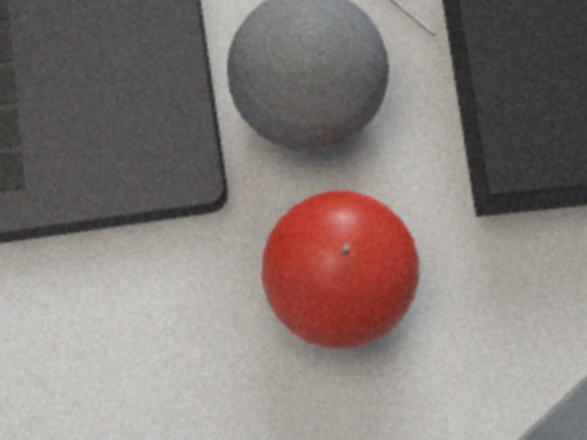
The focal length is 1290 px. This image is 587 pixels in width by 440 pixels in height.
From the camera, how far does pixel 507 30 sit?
53.5cm

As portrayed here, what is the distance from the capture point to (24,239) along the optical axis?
540 mm

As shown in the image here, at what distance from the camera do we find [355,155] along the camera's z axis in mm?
555

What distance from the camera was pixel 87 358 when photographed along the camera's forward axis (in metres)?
0.53

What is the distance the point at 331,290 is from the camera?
483mm

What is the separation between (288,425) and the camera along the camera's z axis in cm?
52.6
